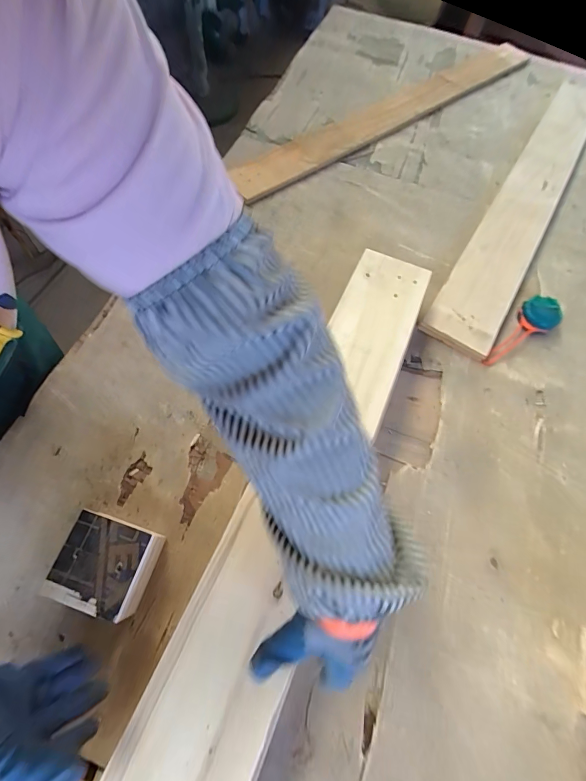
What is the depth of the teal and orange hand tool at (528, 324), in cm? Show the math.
Edges: (483, 361), (562, 315)
Actual span across the line of sight ≈ 16.2 cm
Span in the image = √((562 − 483)² + (361 − 315)²) = 91 px
Focal length ≈ 350 px
Depth = focal length × actual span ÷ span in the image = 350 × 16.2 ÷ 91 = 62.3 cm
